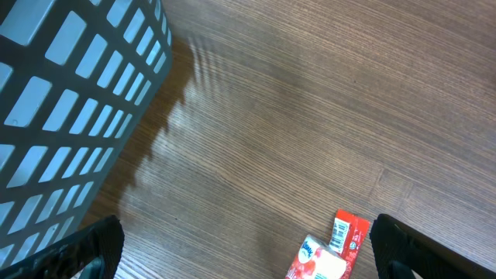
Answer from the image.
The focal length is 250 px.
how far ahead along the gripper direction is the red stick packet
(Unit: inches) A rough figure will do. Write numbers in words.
five inches

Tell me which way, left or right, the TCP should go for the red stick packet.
right

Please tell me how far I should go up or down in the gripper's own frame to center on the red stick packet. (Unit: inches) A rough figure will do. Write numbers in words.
five inches down

